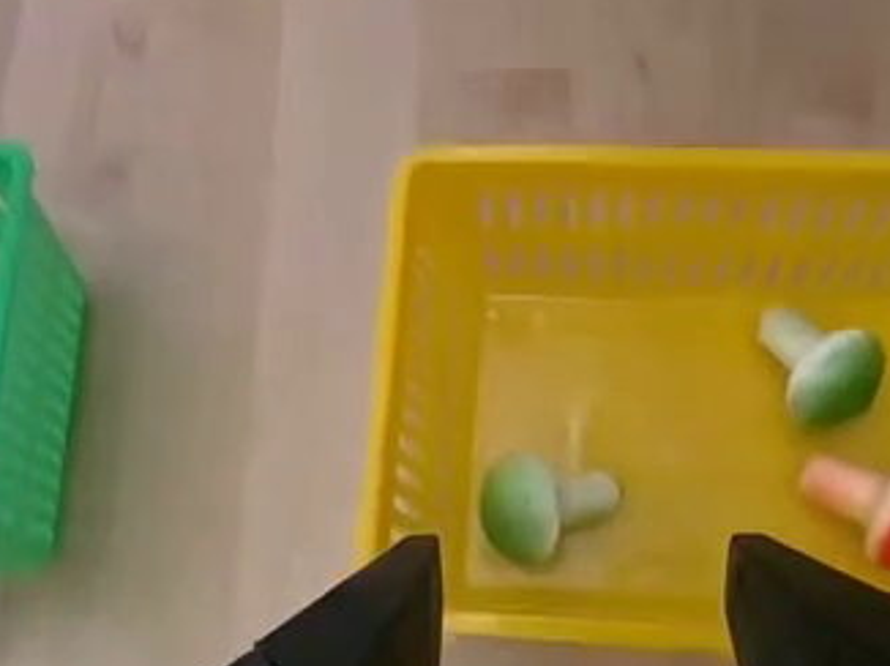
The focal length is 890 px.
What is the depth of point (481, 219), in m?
0.23
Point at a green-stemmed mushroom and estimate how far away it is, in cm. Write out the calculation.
Position in the image: (836, 361)
Opposite edges: (800, 421), (825, 334)
Apparent size = sqrt((825 - 800)^2 + (421 - 334)^2) = 91 px
Real size ≈ 2.3 cm
Depth = focal length * real size / apparent size = 890 * 2.3 / 91 = 22.5 cm
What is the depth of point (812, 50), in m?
0.28
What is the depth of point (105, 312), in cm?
26.9
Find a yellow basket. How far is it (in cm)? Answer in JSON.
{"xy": [593, 263], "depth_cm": 24.1}
